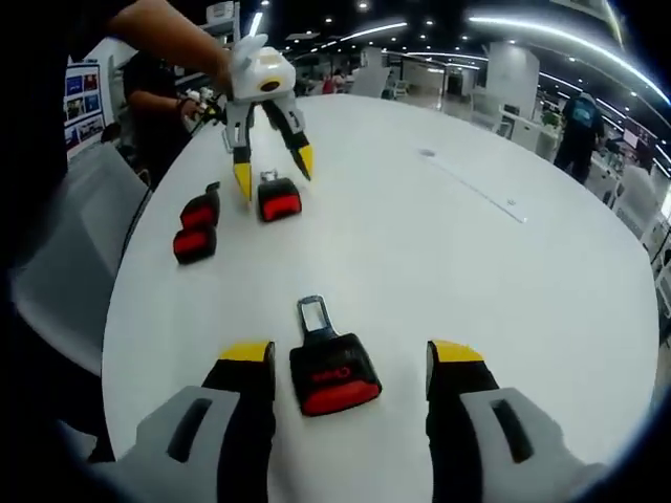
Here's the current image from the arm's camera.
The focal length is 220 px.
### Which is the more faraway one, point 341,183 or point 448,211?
point 341,183

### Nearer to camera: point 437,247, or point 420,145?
point 437,247

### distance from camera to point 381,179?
35 centimetres

